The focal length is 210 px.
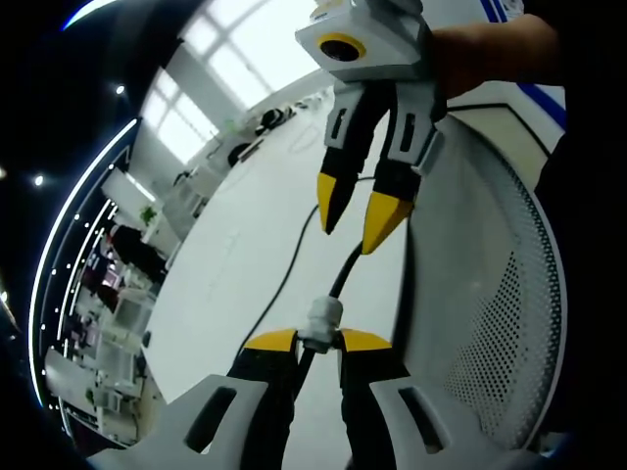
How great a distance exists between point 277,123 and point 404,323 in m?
1.54

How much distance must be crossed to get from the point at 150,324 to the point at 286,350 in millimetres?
1203

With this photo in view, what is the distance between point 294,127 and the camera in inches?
44.94

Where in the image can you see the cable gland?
(322, 315)

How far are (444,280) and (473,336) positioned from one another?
104 millimetres

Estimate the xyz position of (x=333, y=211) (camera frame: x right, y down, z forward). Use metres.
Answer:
(0.013, -0.019, 0.164)

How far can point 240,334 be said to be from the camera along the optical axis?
1.415ft

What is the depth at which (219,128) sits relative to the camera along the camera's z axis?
2.66m

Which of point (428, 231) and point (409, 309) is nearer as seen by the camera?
point (409, 309)

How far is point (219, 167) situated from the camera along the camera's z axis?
1.59m

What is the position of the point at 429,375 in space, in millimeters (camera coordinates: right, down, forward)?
(157, 195, 208)

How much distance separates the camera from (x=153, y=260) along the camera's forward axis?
2183 mm

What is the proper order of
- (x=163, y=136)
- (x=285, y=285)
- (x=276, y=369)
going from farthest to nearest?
(x=163, y=136)
(x=285, y=285)
(x=276, y=369)

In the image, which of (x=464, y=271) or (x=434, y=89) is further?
(x=464, y=271)

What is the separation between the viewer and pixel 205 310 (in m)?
0.56

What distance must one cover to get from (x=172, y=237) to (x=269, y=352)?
3.37m

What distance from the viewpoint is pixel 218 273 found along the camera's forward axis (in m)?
0.63

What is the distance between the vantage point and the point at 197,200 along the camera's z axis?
2.82 meters
